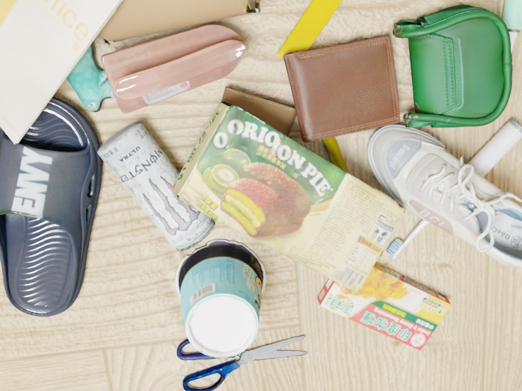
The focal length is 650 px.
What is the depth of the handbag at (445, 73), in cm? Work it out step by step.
Endpoints: (452, 6), (452, 127)
True size ≈ 13.5 cm
Size in the image = 127 - 6 = 121 px
Distance from the camera = focal length * true size / size in the image = 650 * 13.5 / 121 = 72.5 cm
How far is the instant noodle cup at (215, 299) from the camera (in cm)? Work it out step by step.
Endpoints: (220, 240), (220, 358)
True size ≈ 13.7 cm
Size in the image = 358 - 240 = 118 px
Distance from the camera = focal length * true size / size in the image = 650 * 13.7 / 118 = 75.5 cm
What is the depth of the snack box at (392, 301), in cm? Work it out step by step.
Endpoints: (327, 280), (436, 328)
True size ≈ 15.2 cm
Size in the image = sqrt((436 - 327)^2 + (328 - 280)^2) = 119 px
Distance from the camera = focal length * true size / size in the image = 650 * 15.2 / 119 = 83.0 cm
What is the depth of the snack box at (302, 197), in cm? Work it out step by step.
Endpoints: (196, 146), (381, 253)
True size ≈ 23.7 cm
Size in the image = sqrt((381 - 196)^2 + (253 - 146)^2) = 214 px
Distance from the camera = focal length * true size / size in the image = 650 * 23.7 / 214 = 72.0 cm
